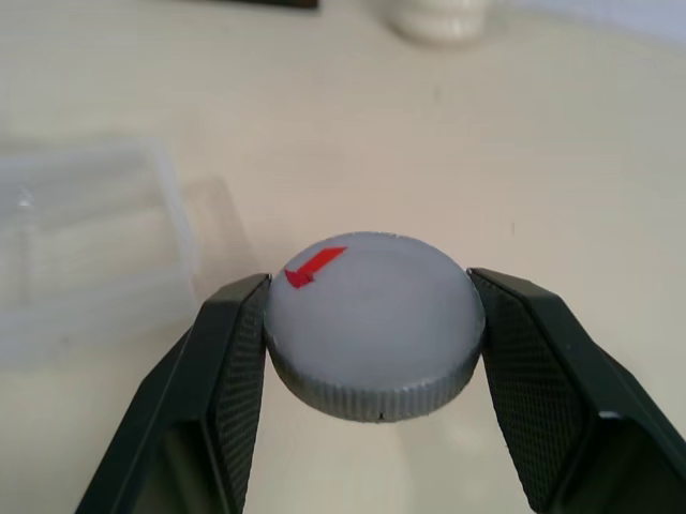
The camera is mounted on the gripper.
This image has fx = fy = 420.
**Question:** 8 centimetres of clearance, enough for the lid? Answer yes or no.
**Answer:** yes

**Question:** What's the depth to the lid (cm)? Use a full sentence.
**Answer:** The estimated depth of the lid from the camera is 8.6 centimetres.

